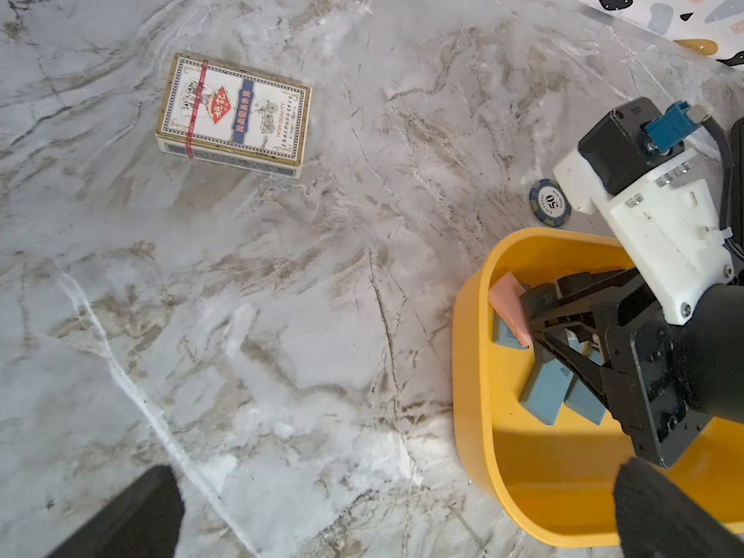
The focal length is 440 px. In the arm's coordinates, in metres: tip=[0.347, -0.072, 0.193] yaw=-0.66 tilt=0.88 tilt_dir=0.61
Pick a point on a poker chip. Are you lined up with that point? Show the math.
Poker chip: pixel (550, 205)
Going straight down, the gripper lands at: (296, 438)
Gap right in the image ≈ 0.195 m
Gap up in the image ≈ 0.164 m
Image right, in the arm's axes = (cos(yaw), sin(yaw)) = (cos(-0.66), sin(-0.66)) = (0.790, -0.613)
Image up, in the arm's axes = (-sin(yaw), cos(yaw)) = (0.613, 0.790)
Move = gap right × image right + gap up × image up = 0.195 × (0.790, -0.613) + 0.164 × (0.613, 0.790) = (0.255, 0.010) m
Goal = tip + move = (0.347, -0.072) + (0.255, 0.010) = (0.602, -0.062) m
Length of the move = √(0.255² + 0.010²) = 0.255 m
Lined up (within 0.02 m)? 0.255 ≥ 0.02, so no
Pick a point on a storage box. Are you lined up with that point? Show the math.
Storage box: pixel (233, 116)
Going straight down, the gripper lands at: (296, 438)
Gap right in the image ≈ -0.056 m
Gap up in the image ≈ 0.182 m
Image right, in the arm's axes = (cos(yaw), sin(yaw)) = (cos(-0.66), sin(-0.66)) = (0.790, -0.613)
Image up, in the arm's axes = (-sin(yaw), cos(yaw)) = (0.613, 0.790)
Move = gap right × image right + gap up × image up = -0.056 × (0.790, -0.613) + 0.182 × (0.613, 0.790) = (0.067, 0.178) m
Goal = tip + move = (0.347, -0.072) + (0.067, 0.178) = (0.414, 0.106) m
Length of the move = √(0.067² + 0.178²) = 0.190 m
Lined up (within 0.02 m)? 0.190 ≥ 0.02, so no
